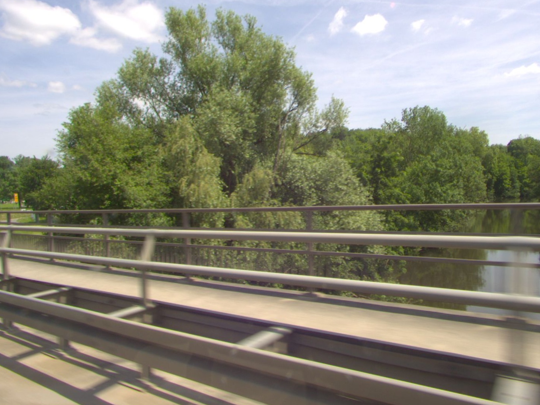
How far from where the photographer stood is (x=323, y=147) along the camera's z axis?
2420cm

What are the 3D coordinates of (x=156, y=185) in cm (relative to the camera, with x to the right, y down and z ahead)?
(-539, -75, 1903)

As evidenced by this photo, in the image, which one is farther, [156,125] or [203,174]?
[156,125]

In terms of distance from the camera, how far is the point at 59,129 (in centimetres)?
1962

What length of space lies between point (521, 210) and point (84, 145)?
56.6ft

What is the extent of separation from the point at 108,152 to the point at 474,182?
6261 cm

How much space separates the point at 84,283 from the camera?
7.15 metres

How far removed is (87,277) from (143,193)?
10.1 meters

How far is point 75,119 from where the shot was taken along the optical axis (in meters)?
19.9

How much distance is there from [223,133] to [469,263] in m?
14.1

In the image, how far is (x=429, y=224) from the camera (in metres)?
46.0

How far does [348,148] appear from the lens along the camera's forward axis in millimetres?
36460

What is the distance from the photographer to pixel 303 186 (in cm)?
2016

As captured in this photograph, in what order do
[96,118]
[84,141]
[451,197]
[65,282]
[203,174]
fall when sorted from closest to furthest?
1. [65,282]
2. [203,174]
3. [96,118]
4. [84,141]
5. [451,197]

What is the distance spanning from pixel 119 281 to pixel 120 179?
11.1 metres

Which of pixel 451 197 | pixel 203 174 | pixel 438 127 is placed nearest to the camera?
pixel 203 174

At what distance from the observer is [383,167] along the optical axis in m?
32.4

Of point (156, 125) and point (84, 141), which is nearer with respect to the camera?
point (84, 141)

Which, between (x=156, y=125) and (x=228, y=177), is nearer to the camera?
(x=228, y=177)

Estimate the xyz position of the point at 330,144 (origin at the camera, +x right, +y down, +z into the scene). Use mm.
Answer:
(3778, -3448, 24067)

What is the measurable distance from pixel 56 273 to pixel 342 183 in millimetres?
14305

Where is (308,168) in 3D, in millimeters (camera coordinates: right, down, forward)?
(2046, -1682, 20385)

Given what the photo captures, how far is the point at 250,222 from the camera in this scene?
16.5 metres
